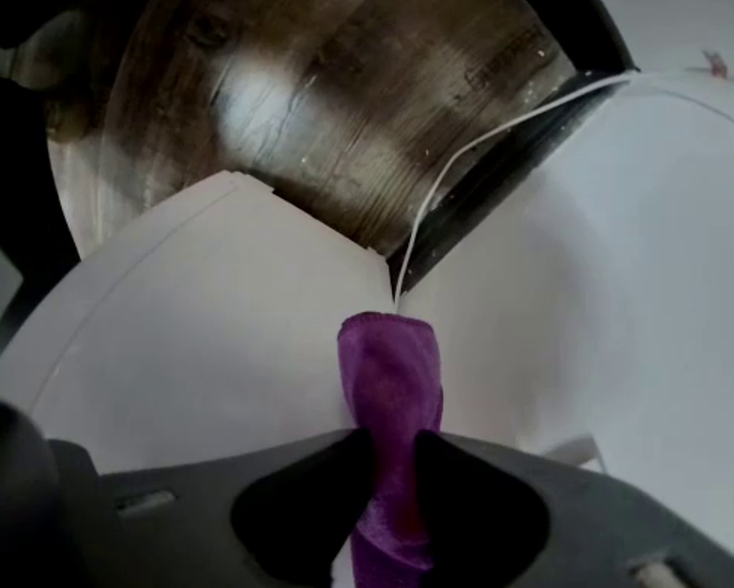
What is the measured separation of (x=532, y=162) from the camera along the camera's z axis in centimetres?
19.6

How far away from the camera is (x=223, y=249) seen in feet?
0.602

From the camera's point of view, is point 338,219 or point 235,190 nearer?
point 235,190

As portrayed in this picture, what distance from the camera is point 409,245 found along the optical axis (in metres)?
0.334

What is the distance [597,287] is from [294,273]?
0.795ft

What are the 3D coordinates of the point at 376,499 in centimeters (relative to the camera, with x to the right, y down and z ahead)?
(0.2, 9.8, 8.5)

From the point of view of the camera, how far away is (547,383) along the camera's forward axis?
4.02 inches

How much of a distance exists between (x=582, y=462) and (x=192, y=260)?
0.912ft

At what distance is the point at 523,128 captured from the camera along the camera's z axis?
8.37 inches

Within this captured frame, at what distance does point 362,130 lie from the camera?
0.260 m

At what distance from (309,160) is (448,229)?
0.667 feet

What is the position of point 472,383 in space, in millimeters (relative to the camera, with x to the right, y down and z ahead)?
(77, 66, 148)

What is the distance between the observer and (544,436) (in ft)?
0.289

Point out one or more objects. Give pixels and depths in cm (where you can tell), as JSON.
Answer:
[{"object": "purple cloth", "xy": [392, 374], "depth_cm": 10.1}, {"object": "white cable", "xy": [568, 98]}]

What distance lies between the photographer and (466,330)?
0.595 feet

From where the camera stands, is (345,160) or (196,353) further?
(345,160)

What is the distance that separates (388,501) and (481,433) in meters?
0.076

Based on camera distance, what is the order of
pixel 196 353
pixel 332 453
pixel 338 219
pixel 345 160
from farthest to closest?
pixel 338 219 → pixel 345 160 → pixel 196 353 → pixel 332 453
